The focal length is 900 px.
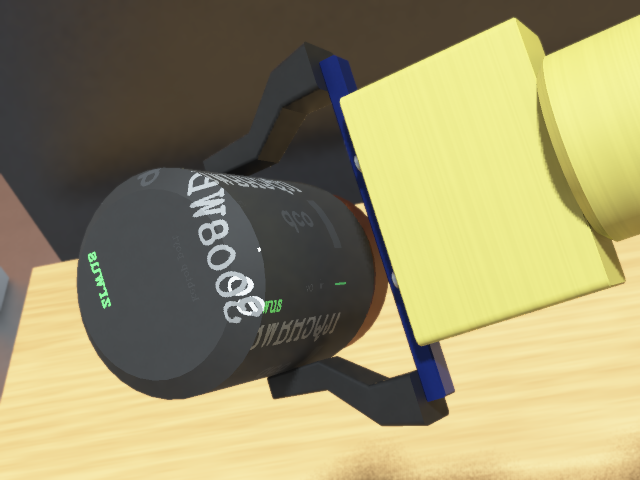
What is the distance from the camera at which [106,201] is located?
0.248m

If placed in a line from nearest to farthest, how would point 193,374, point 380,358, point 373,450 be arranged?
point 193,374
point 373,450
point 380,358

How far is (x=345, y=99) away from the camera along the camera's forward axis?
0.816ft

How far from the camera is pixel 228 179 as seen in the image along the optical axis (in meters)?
0.246

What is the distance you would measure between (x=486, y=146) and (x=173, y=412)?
447 mm

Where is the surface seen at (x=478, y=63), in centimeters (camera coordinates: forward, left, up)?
(23.1, -4.1, 4.5)

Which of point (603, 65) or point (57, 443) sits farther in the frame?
point (57, 443)

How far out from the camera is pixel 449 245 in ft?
0.771

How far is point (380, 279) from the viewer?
0.300 m

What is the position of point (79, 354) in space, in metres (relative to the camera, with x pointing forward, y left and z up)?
(0.685, 0.183, -0.087)

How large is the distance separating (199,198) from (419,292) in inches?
2.47

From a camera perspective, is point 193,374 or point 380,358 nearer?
point 193,374

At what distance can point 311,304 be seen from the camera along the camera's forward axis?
0.252m

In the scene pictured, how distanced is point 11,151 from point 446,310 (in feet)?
1.943

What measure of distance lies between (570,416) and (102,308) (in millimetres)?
387

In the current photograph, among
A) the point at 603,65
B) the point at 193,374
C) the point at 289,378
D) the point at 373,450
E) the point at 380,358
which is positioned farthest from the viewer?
the point at 380,358

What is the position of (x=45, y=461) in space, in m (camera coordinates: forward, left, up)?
(0.627, 0.191, -0.154)

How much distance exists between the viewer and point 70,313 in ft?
2.351

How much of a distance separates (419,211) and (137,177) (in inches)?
3.02

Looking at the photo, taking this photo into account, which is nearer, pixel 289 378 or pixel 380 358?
pixel 289 378

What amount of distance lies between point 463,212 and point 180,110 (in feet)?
1.699

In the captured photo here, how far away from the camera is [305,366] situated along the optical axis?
0.262m

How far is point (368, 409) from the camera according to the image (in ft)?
0.823
